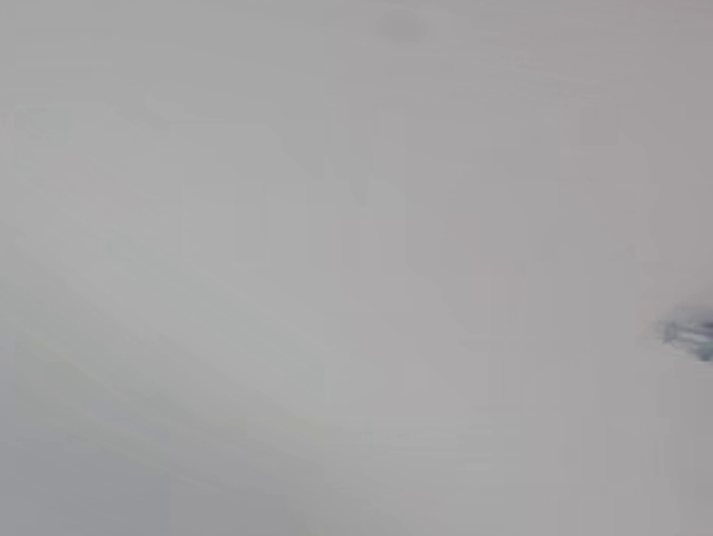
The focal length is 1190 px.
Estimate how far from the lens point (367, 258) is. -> 29.7 centimeters.
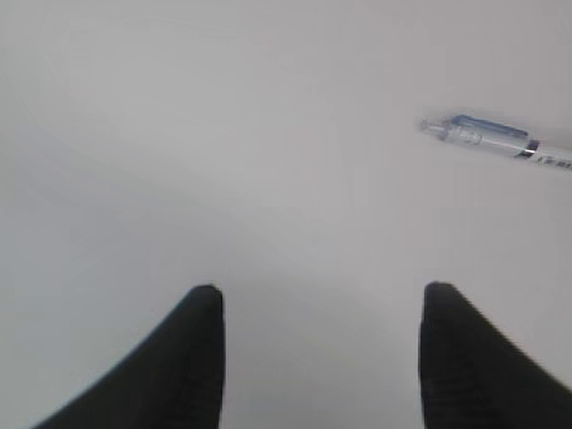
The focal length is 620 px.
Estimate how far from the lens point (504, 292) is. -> 31.8 centimeters.
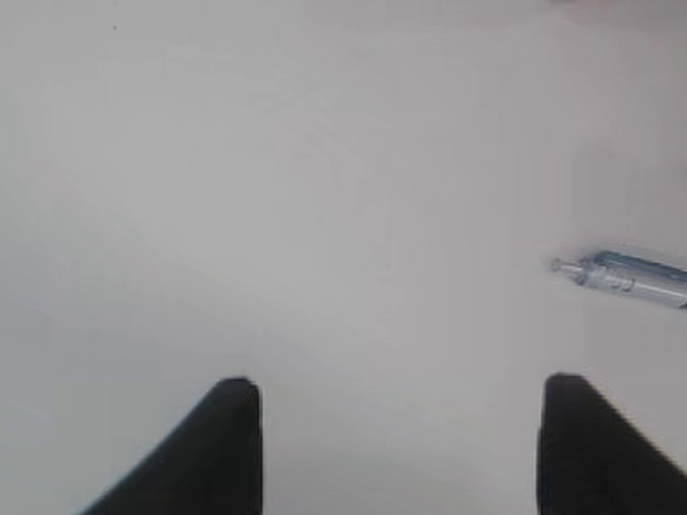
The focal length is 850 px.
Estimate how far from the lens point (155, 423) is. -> 29.0 centimeters.
